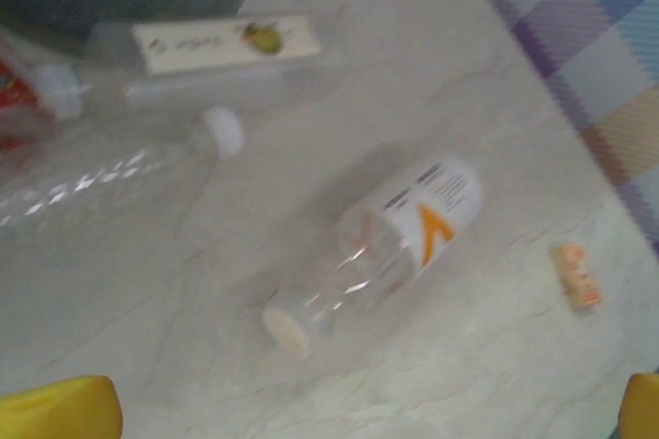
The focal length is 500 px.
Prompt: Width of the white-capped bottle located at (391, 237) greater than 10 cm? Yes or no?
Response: no

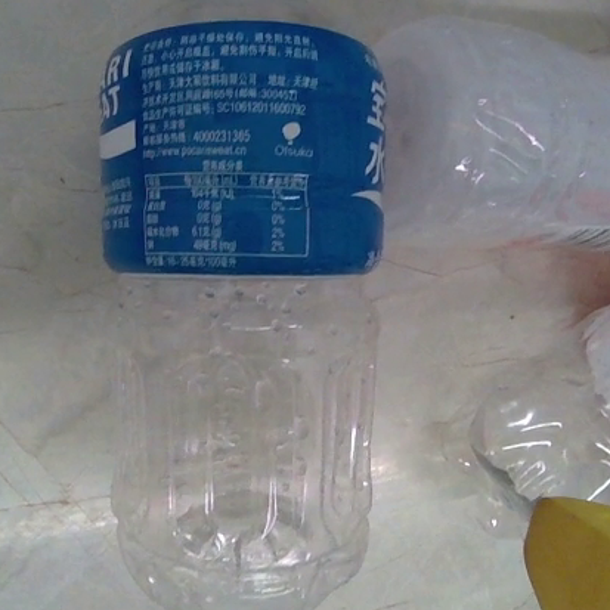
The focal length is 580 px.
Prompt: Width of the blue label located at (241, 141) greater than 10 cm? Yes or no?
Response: no

